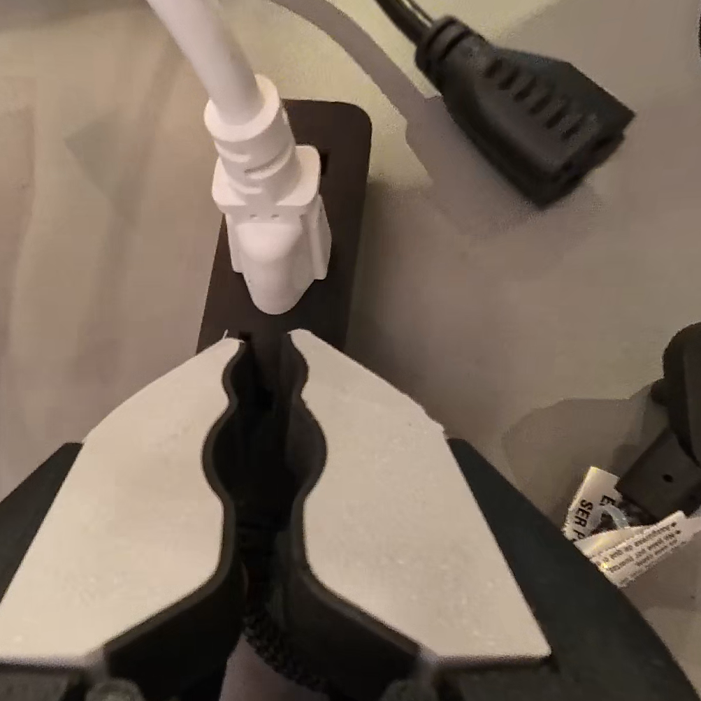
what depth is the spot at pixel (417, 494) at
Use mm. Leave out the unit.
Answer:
85
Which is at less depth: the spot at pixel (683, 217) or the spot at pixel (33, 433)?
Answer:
spot at pixel (33, 433)
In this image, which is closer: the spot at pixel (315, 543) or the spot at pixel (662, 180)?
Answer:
spot at pixel (315, 543)
